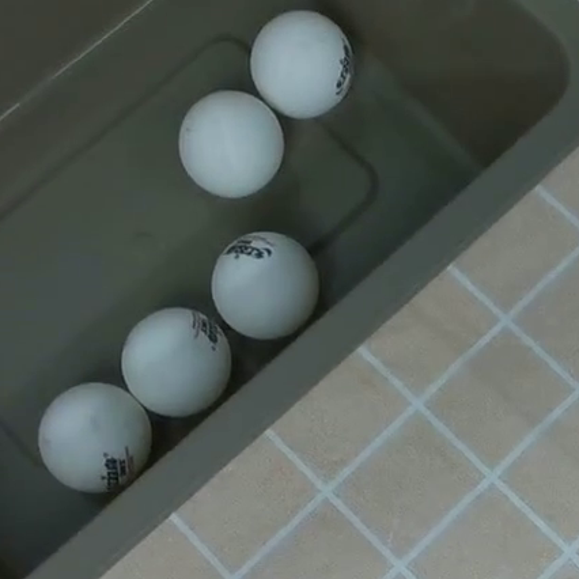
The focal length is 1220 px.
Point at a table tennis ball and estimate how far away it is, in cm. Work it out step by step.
Pixel: (233, 135)
Edge pixels: (231, 91), (231, 197)
Size in the image = 197 − 91 = 106 px
Physical size ≈ 4.0 cm
Distance = focal length × physical size ÷ size in the image = 1220 × 4.0 ÷ 106 = 46.0 cm
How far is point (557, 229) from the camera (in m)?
0.483
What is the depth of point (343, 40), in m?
0.473
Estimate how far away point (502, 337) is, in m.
0.472
